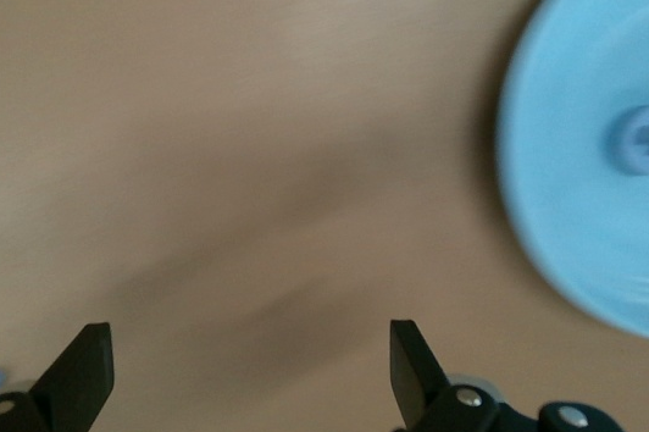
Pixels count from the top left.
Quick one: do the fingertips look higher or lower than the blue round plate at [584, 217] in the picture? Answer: lower
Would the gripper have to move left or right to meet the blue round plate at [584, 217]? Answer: right
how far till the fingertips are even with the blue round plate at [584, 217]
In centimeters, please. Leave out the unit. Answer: 6.4
